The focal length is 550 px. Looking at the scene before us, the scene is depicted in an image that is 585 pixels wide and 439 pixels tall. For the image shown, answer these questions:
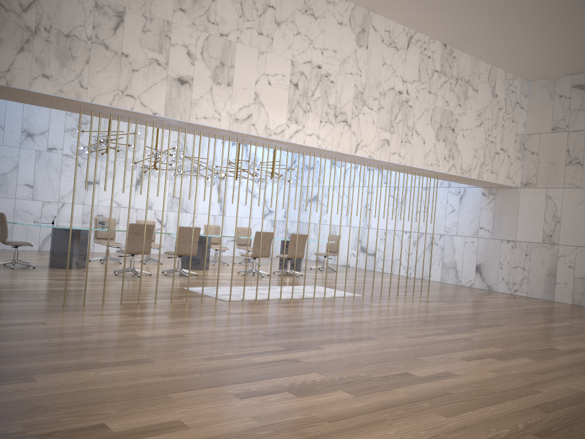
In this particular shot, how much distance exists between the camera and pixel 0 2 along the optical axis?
592cm

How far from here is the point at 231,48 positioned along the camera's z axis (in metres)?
7.73

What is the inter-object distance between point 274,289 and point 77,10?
549cm

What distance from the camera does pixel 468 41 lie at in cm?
1049

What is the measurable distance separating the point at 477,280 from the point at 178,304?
8499 mm

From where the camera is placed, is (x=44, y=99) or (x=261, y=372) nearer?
(x=261, y=372)

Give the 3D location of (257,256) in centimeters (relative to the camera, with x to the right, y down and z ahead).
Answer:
(-76, 82, 1207)

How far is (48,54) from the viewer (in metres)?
6.24

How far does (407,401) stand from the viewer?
416 cm

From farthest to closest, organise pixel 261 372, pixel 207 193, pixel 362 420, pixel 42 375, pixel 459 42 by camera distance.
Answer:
pixel 207 193 → pixel 459 42 → pixel 261 372 → pixel 42 375 → pixel 362 420

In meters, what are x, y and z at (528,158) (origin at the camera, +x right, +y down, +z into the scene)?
(5.47, -1.42, 12.67)

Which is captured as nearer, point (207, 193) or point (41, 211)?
point (41, 211)

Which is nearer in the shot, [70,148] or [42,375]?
[42,375]

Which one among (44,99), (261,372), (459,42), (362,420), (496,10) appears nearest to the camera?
(362,420)

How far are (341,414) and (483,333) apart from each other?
420 centimetres

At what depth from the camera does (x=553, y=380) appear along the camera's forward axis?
516cm

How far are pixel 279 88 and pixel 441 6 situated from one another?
3.12 meters

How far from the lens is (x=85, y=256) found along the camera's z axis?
1100cm

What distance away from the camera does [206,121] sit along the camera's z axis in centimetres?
755

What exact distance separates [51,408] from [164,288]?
5692 mm

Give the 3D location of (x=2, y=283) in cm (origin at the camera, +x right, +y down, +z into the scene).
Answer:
(-433, 95, 821)

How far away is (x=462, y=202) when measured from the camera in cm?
1396

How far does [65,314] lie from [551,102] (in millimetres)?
11031
